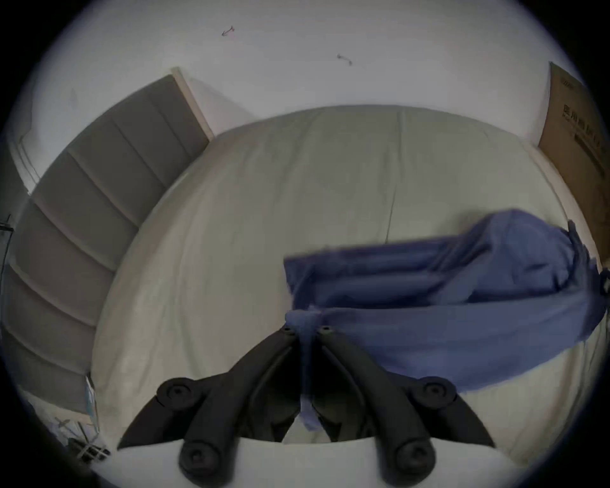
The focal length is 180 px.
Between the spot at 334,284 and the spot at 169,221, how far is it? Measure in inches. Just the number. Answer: 13.0
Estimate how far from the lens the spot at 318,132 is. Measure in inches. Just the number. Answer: 13.2
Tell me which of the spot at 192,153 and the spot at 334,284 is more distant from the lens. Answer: spot at 192,153
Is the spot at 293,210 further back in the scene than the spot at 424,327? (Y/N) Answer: Y.
